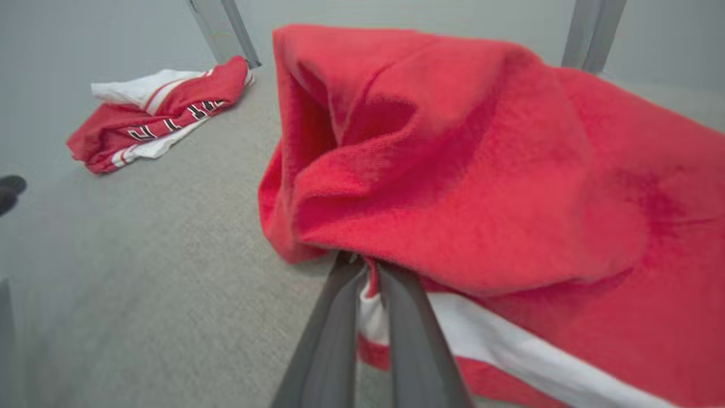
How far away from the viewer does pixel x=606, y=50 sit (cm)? It's 46.7 cm away.
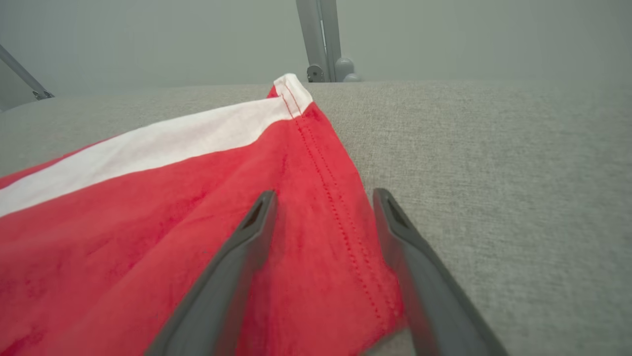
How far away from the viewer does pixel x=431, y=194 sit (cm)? It's 12.2 cm away.
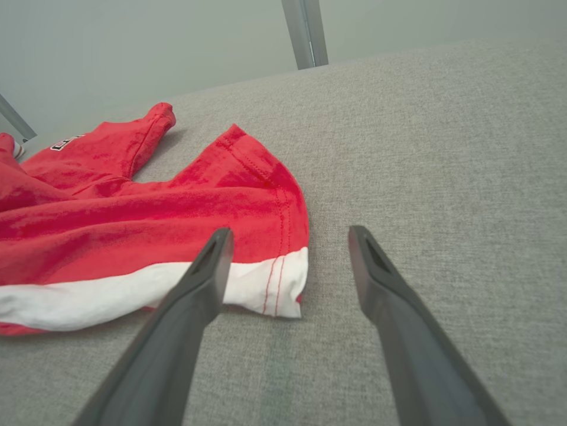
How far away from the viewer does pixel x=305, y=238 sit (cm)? It's 14.3 cm away.
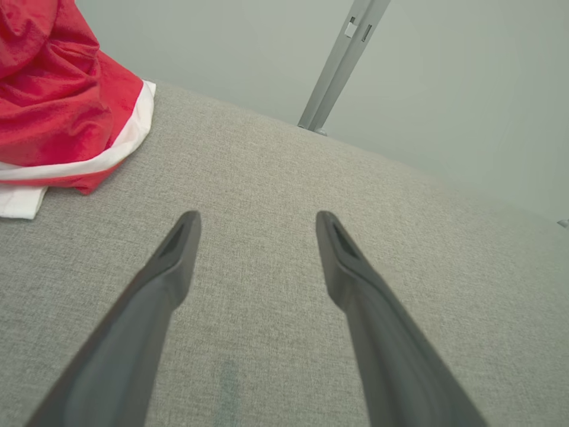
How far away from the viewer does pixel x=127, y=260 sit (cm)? It's 17.7 cm away.
